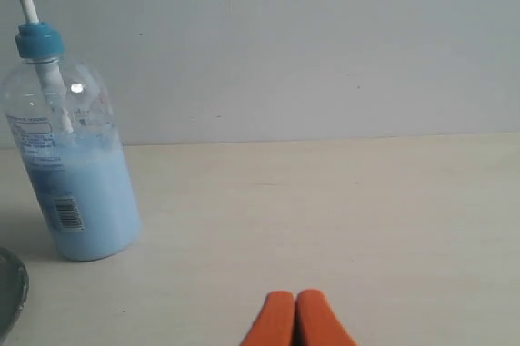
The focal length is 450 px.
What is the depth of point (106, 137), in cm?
42.5
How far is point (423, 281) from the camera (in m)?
0.410
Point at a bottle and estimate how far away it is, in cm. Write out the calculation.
Position in the image: (55, 99)
Endpoints: (29, 23), (107, 255)
Size in the image = √((107 − 29)² + (255 − 23)²) = 245 px
Real size ≈ 22.3 cm
Depth = focal length × real size / size in the image = 450 × 22.3 / 245 = 41.0 cm
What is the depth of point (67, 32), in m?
0.627
